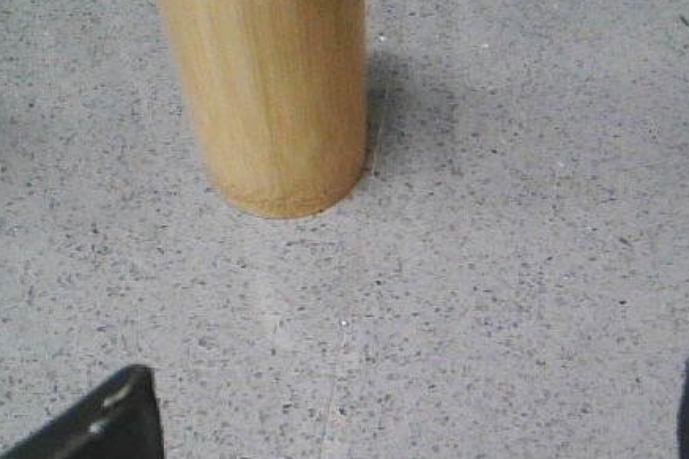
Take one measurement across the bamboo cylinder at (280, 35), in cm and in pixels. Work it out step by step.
Actual size: about 7.4 cm
Endpoints: (176, 63), (365, 13)
Size in the image = sqrt((365 - 176)^2 + (63 - 13)^2) = 196 px
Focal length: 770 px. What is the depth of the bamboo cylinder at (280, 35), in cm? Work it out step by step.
Distance = focal length * actual size / size in the image = 770 * 7.4 / 196 = 29.1 cm
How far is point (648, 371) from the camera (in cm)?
32.3
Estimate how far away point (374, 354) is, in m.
0.321
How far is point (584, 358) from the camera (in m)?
0.325
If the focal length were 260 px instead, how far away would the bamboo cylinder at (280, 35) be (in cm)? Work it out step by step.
Distance = focal length * actual size / size in the image = 260 * 7.4 / 196 = 9.8 cm
